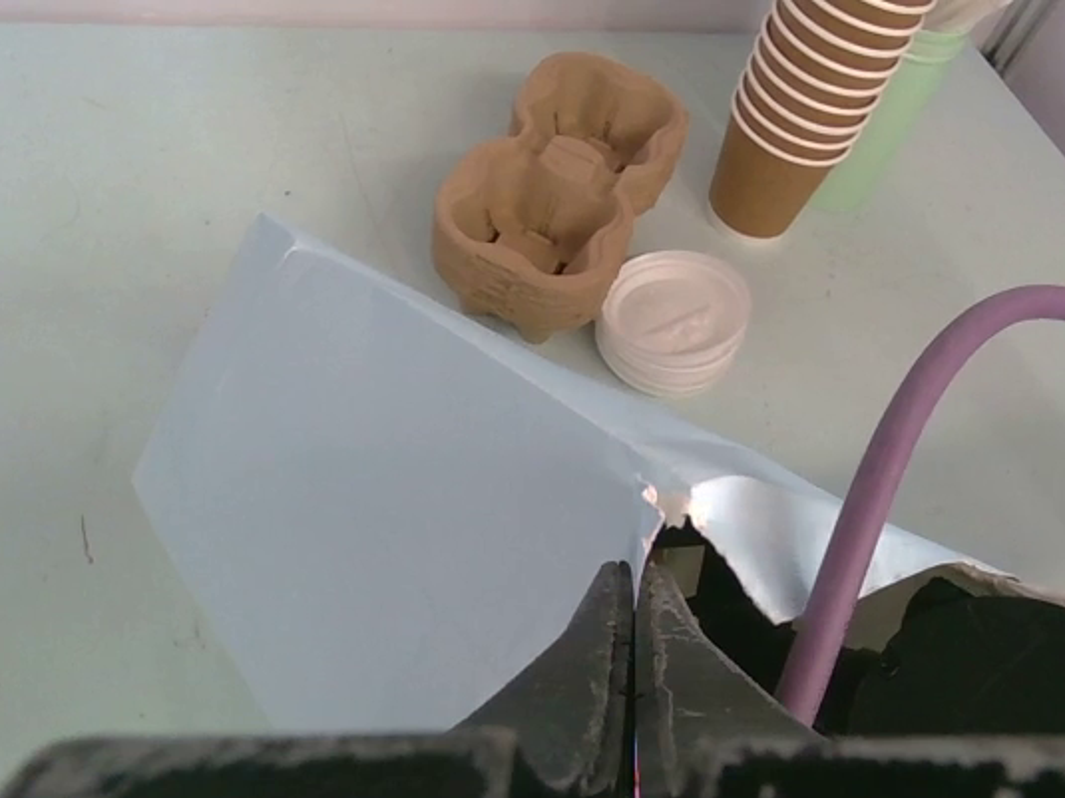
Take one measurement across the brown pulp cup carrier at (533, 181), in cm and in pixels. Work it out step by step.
True span ≈ 10.4 cm
Opposite edges: (473, 149), (632, 233)
Span in pixels = sqrt((632 - 473)^2 + (233 - 149)^2) = 180 px
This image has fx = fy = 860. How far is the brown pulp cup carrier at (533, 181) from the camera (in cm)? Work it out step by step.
Depth = focal length * true span / span in pixels = 860 * 10.4 / 180 = 49.7 cm
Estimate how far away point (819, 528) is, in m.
0.167
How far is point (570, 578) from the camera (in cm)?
17.5
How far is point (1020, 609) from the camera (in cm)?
16.0
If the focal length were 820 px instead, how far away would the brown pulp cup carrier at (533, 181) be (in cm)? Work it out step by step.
Depth = focal length * true span / span in pixels = 820 * 10.4 / 180 = 47.4 cm
